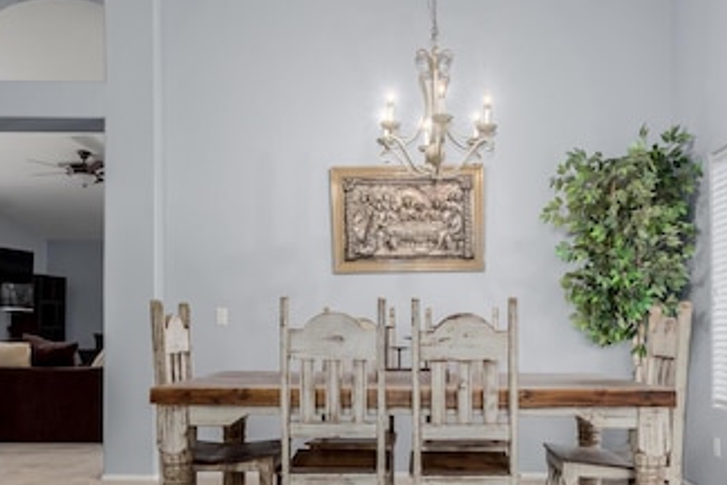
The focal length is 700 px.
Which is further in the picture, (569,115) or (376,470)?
(569,115)

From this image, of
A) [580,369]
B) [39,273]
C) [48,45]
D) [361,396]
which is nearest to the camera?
[361,396]

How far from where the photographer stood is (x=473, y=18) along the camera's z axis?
4.94 metres

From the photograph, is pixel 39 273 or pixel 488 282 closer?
pixel 488 282

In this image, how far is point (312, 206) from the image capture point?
487 centimetres

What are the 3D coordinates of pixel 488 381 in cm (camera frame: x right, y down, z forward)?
(48, 53, 261)

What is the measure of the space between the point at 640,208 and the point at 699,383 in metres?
1.14

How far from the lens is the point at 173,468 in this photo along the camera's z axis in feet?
9.39

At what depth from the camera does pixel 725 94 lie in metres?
3.93

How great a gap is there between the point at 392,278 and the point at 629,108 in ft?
6.57

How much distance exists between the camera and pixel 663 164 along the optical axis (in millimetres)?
4260

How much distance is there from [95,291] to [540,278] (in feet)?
33.2

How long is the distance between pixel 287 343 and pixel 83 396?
3.97 meters

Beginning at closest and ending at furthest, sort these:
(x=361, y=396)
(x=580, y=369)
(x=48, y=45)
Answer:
(x=361, y=396)
(x=580, y=369)
(x=48, y=45)

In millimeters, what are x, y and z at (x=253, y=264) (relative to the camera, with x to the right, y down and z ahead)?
(-739, 168, 4855)

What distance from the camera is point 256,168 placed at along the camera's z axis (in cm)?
492

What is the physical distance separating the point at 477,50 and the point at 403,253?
4.91ft

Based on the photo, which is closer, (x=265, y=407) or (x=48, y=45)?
(x=265, y=407)

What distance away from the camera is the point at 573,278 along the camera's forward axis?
14.4 feet

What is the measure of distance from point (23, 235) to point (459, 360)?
1129 cm

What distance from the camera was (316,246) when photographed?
190 inches

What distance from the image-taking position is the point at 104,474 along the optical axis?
462 centimetres

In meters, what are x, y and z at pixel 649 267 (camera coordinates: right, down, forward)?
(1.73, 0.15, 4.11)
